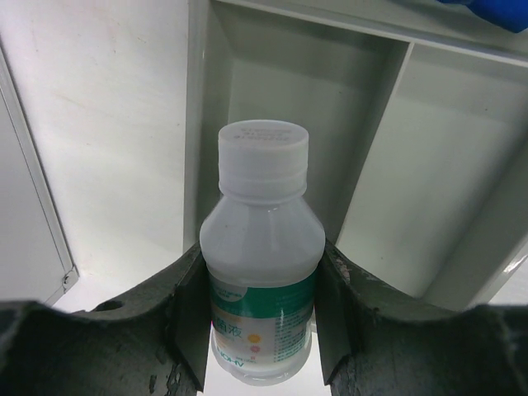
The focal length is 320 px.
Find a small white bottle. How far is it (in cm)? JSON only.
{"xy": [261, 237], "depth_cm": 10.0}
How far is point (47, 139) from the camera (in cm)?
19.1
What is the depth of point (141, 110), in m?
0.167
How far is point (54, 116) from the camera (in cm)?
18.1
